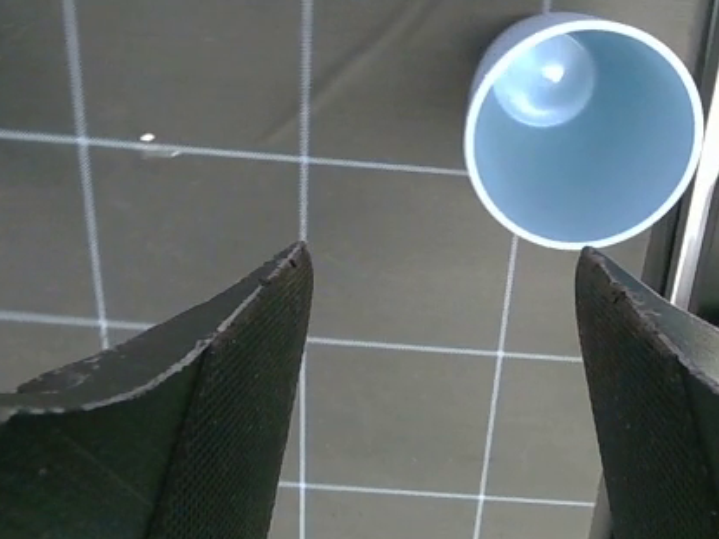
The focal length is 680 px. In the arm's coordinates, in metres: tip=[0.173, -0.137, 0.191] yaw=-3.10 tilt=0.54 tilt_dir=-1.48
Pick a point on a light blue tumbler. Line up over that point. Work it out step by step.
Light blue tumbler: at (584, 111)
Spot straight below the gripper: (461, 94)
Error right in the picture ≈ 0.060 m
Error up in the picture ≈ -0.006 m
Picture right, in the arm's axes = (cos(yaw), sin(yaw)) = (cos(-3.10), sin(-3.10)) = (-0.999, -0.042)
Picture up, in the arm's axes = (-sin(yaw), cos(yaw)) = (0.042, -0.999)
Move = error right · picture right + error up · picture up = 0.060 · (-0.999, -0.042) + (-0.006) · (0.042, -0.999) = (-0.060, 0.003) m
Target = tip + move = (0.173, -0.137) + (-0.060, 0.003) = (0.113, -0.134) m
Length of the move = √((-0.060)² + 0.003²) = 0.060 m
Lined up before moving (within 0.02 m)? 0.060 ≥ 0.02, so no
